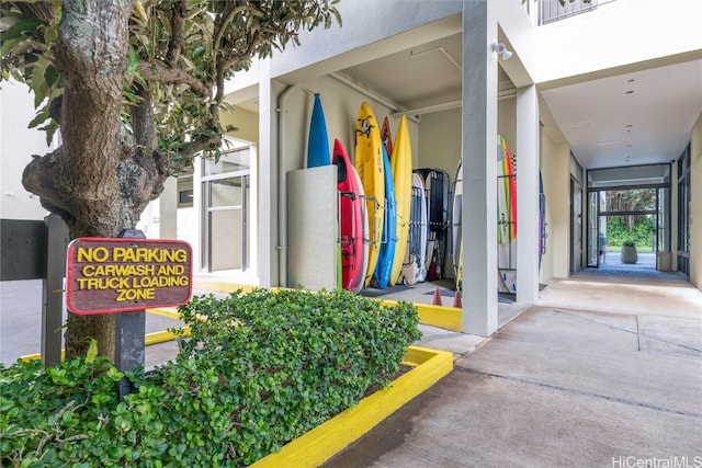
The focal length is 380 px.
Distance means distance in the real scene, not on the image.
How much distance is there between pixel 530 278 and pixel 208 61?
4.44 metres

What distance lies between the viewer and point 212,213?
7.76 meters

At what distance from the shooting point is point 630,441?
1.73 meters

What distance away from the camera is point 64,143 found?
49.3 inches

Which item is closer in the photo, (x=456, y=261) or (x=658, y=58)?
(x=658, y=58)

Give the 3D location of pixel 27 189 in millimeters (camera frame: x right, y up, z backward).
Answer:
(-1250, 174, -1479)

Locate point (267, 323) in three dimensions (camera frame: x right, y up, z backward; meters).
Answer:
(-0.36, -0.38, -1.62)

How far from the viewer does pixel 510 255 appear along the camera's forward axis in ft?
17.5

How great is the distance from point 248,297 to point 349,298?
0.60m

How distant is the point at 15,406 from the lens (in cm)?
111

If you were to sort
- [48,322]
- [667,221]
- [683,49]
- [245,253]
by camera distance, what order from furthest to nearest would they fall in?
[667,221]
[245,253]
[683,49]
[48,322]

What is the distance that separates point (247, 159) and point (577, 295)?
237 inches

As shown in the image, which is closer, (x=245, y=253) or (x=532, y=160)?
(x=532, y=160)

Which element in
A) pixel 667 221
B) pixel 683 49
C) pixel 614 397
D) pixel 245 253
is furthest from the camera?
pixel 667 221

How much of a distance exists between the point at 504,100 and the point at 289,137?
363 cm

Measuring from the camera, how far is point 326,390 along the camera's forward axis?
1691mm

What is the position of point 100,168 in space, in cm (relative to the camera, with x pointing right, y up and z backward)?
(-86, 23, -131)

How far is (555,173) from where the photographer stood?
800 centimetres

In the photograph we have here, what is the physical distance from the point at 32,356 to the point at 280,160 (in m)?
3.20

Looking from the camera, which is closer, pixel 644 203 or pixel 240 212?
pixel 240 212

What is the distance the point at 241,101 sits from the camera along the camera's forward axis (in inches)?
243

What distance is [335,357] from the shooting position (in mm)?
1725

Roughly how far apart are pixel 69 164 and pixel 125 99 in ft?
1.63
